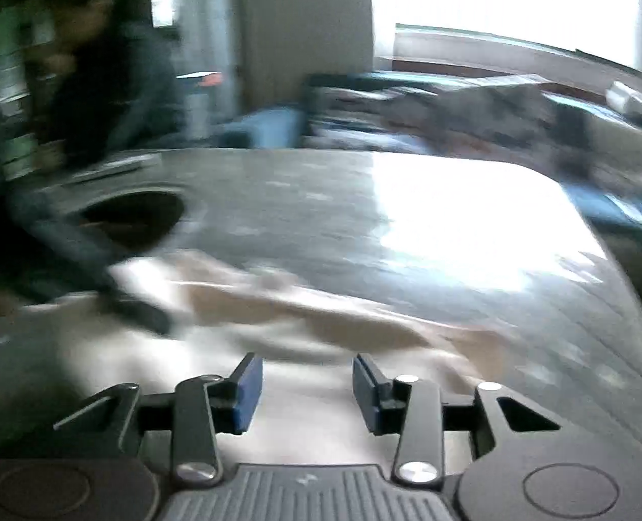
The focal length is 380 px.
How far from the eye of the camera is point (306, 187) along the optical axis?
51.0 centimetres

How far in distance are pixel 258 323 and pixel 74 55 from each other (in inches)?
32.96

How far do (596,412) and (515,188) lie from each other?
39.2cm

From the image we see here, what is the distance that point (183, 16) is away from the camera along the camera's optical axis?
3.432 metres

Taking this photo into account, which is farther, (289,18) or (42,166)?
(289,18)

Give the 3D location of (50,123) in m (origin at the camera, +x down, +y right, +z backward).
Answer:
(-0.348, -0.667, -0.719)

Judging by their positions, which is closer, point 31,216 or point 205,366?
point 31,216

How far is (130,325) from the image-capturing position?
21.6cm

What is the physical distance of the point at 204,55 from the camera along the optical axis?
3.668 metres

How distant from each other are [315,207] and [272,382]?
10.70 inches

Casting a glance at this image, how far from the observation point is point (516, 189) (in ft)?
1.647

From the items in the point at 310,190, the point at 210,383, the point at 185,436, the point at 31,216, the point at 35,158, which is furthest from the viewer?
the point at 35,158

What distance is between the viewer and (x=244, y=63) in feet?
6.488

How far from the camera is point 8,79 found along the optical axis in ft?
7.887

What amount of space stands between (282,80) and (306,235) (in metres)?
1.889

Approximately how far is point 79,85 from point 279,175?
0.583m

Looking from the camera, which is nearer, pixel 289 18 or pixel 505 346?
pixel 505 346

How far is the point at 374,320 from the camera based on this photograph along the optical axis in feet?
0.757

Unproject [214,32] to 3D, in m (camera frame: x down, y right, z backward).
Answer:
(-2.559, -1.156, -3.549)

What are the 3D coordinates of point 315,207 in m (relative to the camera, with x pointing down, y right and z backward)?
(-0.064, -0.006, -0.451)

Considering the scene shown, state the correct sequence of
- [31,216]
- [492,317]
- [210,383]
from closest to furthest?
[210,383] < [31,216] < [492,317]

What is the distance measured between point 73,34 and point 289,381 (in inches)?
35.16

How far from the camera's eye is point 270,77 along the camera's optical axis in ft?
6.519
